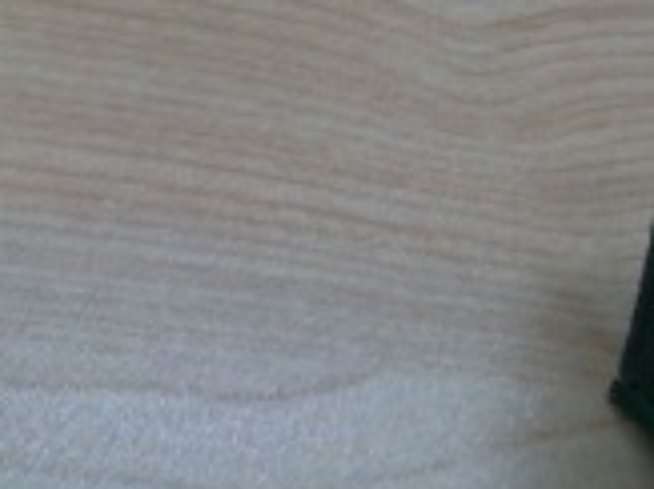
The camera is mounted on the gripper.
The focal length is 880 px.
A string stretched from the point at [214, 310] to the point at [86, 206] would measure 2 cm.
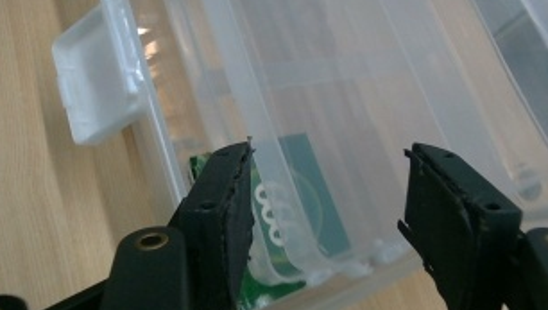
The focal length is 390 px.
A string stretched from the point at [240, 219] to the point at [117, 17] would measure 16 cm.
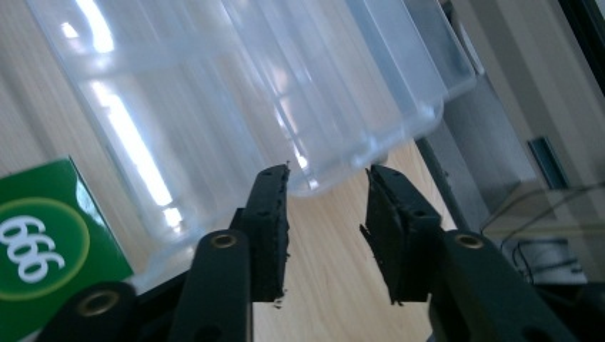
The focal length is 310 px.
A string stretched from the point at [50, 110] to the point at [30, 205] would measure 12 cm.
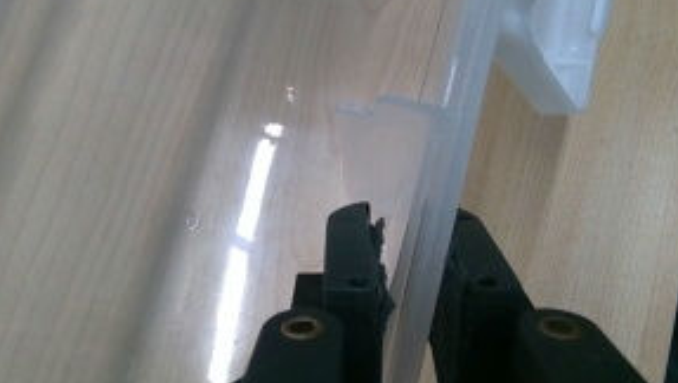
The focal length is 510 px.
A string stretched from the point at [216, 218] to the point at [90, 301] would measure 5 cm.
